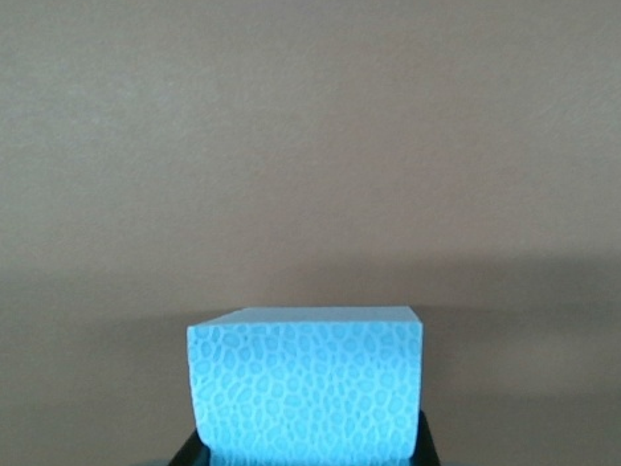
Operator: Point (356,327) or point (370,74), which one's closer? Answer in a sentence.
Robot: For point (370,74) versus point (356,327), closer to the camera is point (356,327).
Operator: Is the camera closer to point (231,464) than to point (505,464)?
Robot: Yes
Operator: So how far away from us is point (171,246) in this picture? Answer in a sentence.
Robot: In camera coordinates, point (171,246) has a depth of 20.5 cm.
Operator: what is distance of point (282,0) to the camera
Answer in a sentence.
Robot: From where the picture was taken, point (282,0) is about 19.5 cm away.
